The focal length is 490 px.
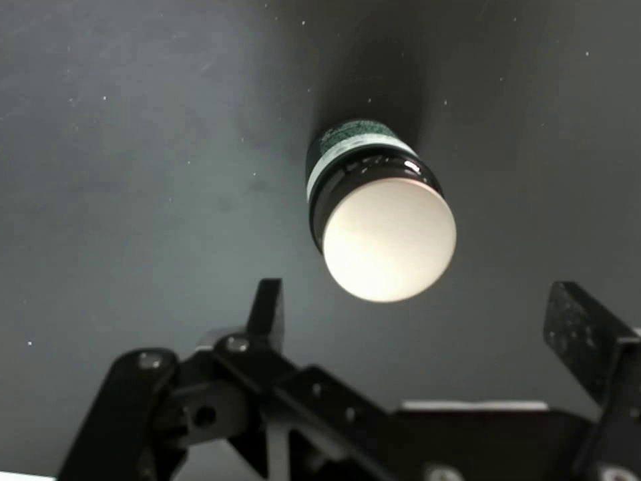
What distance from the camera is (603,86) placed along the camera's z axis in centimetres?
28.7

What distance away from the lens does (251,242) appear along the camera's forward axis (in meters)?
0.314

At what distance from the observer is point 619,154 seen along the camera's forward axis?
0.304 m

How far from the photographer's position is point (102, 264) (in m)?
0.316

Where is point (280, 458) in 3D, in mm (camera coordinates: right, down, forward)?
(-8, 44, 98)

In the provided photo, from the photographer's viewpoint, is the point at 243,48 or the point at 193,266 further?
the point at 193,266

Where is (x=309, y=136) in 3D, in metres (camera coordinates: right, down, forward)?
(-0.007, -0.061, 0.289)

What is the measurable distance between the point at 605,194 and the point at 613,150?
0.094ft

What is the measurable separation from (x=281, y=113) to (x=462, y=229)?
0.137 metres

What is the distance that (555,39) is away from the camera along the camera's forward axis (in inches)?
10.82

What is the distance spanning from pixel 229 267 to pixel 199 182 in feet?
0.196

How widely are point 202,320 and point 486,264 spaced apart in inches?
7.75

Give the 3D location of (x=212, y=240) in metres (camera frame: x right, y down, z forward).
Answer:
(-0.069, 0.000, 0.312)

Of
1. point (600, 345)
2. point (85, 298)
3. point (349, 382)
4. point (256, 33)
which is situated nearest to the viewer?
point (600, 345)

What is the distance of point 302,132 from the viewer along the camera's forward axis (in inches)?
11.34

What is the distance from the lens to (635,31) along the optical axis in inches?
10.85

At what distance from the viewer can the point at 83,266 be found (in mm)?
315

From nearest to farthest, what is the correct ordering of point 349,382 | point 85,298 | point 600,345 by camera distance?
point 600,345 < point 85,298 < point 349,382

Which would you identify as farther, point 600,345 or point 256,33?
point 256,33

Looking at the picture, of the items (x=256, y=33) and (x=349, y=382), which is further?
(x=349, y=382)

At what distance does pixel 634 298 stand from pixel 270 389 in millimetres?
350

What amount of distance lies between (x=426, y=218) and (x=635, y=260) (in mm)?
235

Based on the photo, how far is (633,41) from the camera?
278 millimetres
